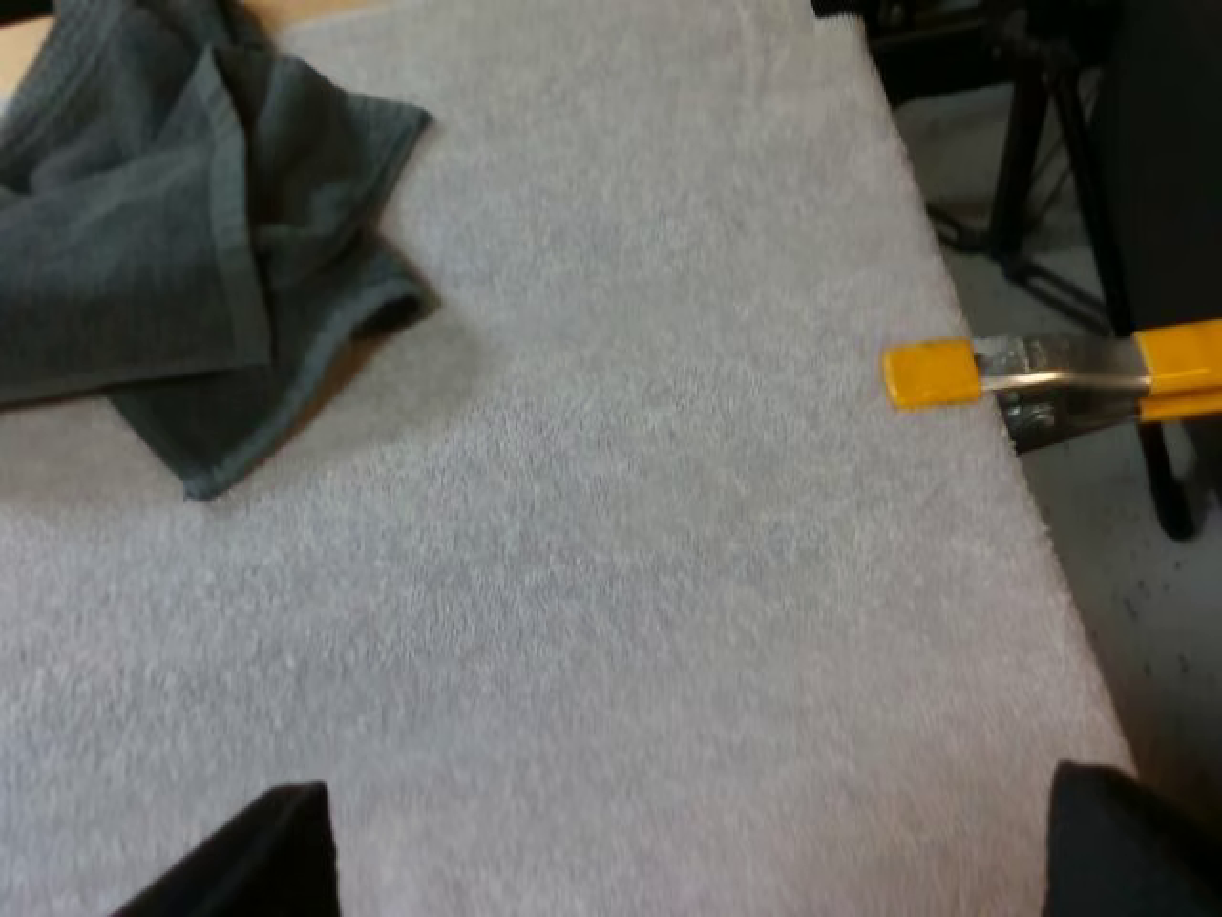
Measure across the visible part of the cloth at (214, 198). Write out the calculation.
Physical size ~ 15.2 cm
Endpoints: (114, 402), (284, 58)
Apparent size = sqrt((284 - 114)**2 + (402 - 58)**2) = 384 px
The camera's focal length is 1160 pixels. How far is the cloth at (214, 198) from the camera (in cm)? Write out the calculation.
Distance from the camera = focal length * physical size / apparent size = 1160 * 15.2 / 384 = 45.9 cm
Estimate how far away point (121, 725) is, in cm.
40.1
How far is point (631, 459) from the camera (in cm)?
42.1
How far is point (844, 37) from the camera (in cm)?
48.4
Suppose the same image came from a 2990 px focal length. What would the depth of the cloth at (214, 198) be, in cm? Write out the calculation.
Distance from the camera = focal length * physical size / apparent size = 2990 * 15.2 / 384 = 118.4 cm
